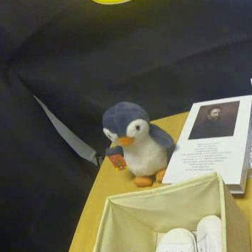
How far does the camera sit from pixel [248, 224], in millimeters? The camera is 336 mm from pixel [248, 224].
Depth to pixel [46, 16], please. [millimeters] 750 mm.
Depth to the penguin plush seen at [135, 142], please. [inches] Looks like 20.3 in.
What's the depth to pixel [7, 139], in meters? I'd say 0.900 m.
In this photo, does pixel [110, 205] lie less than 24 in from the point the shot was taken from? yes
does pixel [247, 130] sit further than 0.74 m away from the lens no
